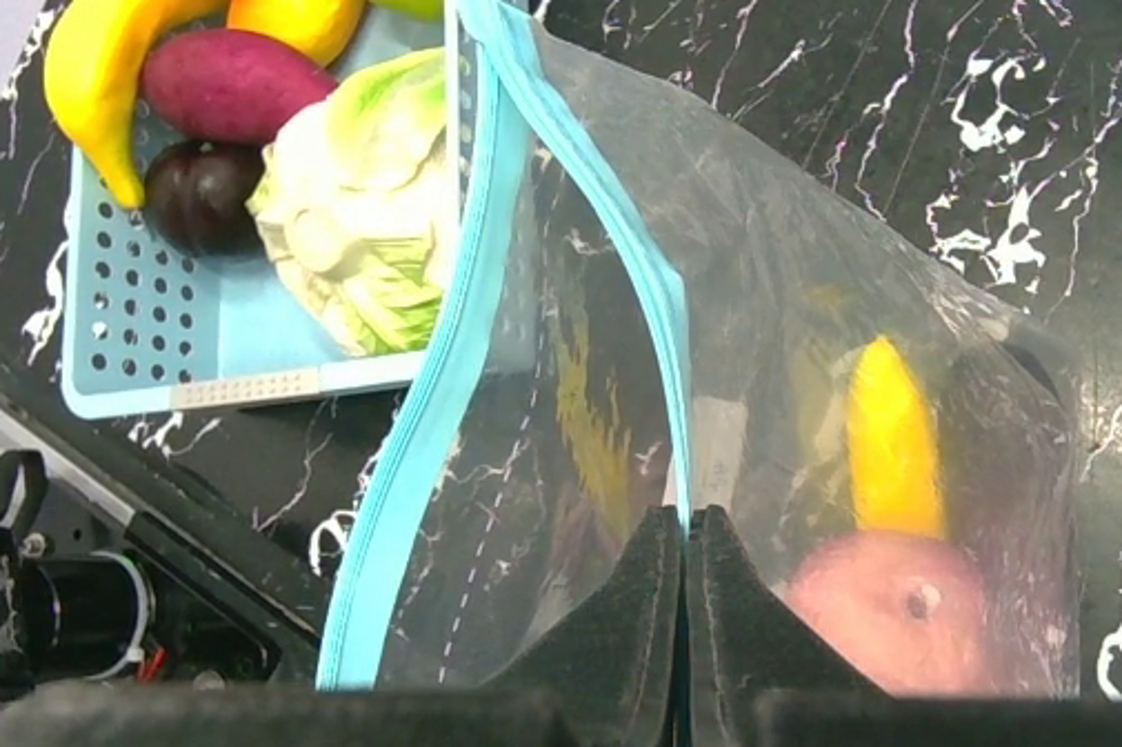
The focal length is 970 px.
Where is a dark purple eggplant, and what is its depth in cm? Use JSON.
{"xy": [201, 178], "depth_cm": 45.5}
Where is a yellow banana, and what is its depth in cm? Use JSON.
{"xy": [136, 3], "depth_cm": 44.6}
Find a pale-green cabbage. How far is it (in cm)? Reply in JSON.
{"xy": [352, 203], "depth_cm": 39.6}
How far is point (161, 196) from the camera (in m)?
0.459
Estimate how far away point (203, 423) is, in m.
0.513
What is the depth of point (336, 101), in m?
0.399
